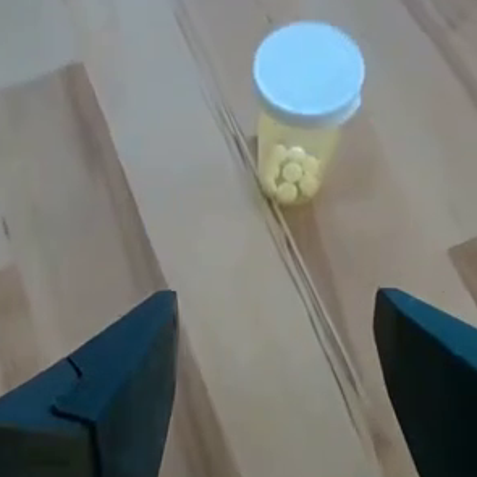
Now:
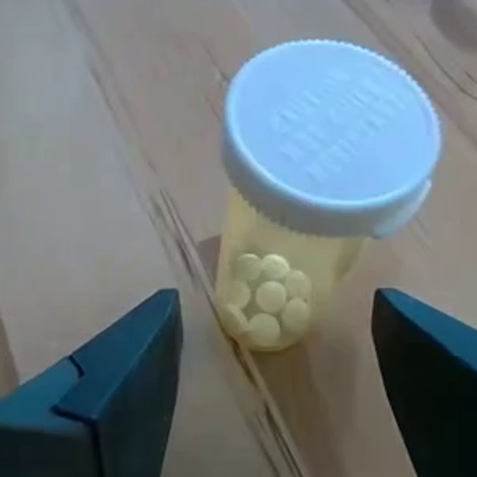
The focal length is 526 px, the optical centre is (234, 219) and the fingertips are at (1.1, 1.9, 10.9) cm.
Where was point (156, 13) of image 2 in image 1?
out of view
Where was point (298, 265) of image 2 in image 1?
[311, 152]
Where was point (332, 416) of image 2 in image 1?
[327, 245]
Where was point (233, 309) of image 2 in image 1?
[269, 180]
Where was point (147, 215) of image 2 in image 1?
[215, 120]
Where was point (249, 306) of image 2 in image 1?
[278, 178]
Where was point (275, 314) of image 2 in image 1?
[295, 183]
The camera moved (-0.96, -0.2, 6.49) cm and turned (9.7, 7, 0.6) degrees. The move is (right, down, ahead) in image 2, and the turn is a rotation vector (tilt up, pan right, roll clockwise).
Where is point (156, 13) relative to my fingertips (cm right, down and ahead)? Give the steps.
Match in image 1: out of view, so can't triangulate
Estimated depth ~ 15.5 cm
Right of the camera = (x - centre x) * depth / focal length = (156 - 234) * 15.5 / 526 = -2.3 cm
Down from the camera = (y - centre y) * depth / focal length = (13 - 219) * 15.5 / 526 = -6.1 cm
Offset = (right, down, depth) - fingertips = (-2.3, -6.1, 15.5) - (1.1, 1.9, 10.9) = (-3.4, -8.0, 4.6) cm
Is that point where the fingertips would close? no
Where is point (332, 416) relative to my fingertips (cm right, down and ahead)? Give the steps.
Match in image 1: (327, 245)
Lens distortion: small
With the camera's turn undone = (327, 245) rotated by (-9.7, -7, -0.6) degrees = (264, 334)
Parallax in y = 334 - 416 = -82 px
Pixels from centre = 334 - 219 = 115 px
Depth = (focal length * move down - pixels from centre * move ahead) / parallax = (526 * (-0.2) - 115 * 6.49) / (-82) = (-105.2 - 746.35) / (-82) = -851.55 / (-82) = 10.4 cm
Right of the camera = (x - centre x) * depth / focal length = (332 - 234) * 10.4 / 526 = 1.9 cm
Down from the camera = (y - centre y) * depth / focal length = (416 - 219) * 10.4 / 526 = 3.9 cm
Offset = (right, down, depth) - fingertips = (1.9, 3.9, 10.4) - (1.1, 1.9, 10.9) = (0.8, 2.0, -0.5) cm
Is that point where the fingertips would close? maybe
